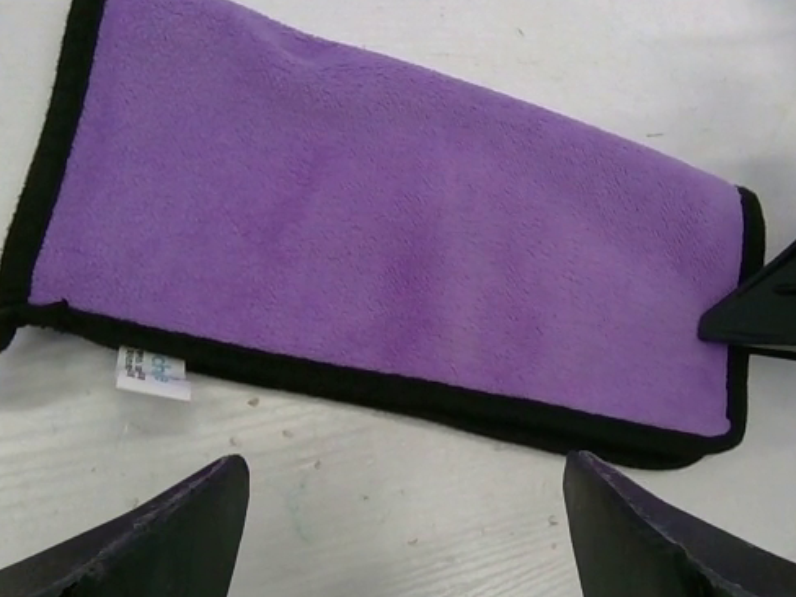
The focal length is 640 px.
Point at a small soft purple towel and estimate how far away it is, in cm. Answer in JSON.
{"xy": [263, 203], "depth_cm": 23.7}
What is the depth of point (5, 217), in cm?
21.2
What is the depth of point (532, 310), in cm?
26.0
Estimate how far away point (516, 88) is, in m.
0.292
